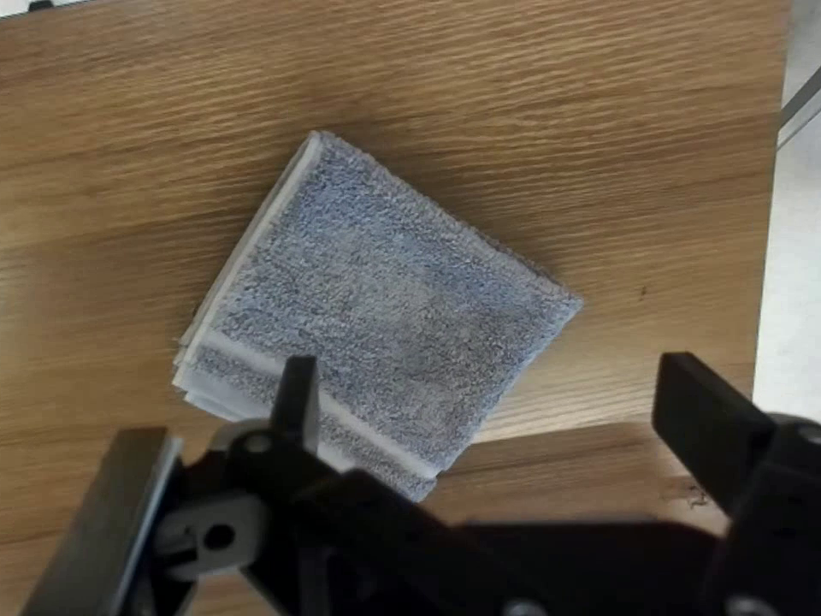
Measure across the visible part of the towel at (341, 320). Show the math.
Actual span: about 17.3 cm
Edge pixels: (235, 249), (486, 416)
Apparent span = sqrt((486 - 235)^2 + (416 - 249)^2) = 301 px
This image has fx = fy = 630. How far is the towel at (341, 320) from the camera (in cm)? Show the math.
Depth = focal length * actual span / apparent span = 630 * 17.3 / 301 = 36.2 cm
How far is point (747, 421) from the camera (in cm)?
12.6
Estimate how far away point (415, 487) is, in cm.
39.4
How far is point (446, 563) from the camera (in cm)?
7.7
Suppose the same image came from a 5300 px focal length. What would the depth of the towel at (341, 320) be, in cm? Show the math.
Depth = focal length * actual span / apparent span = 5300 * 17.3 / 301 = 304.6 cm
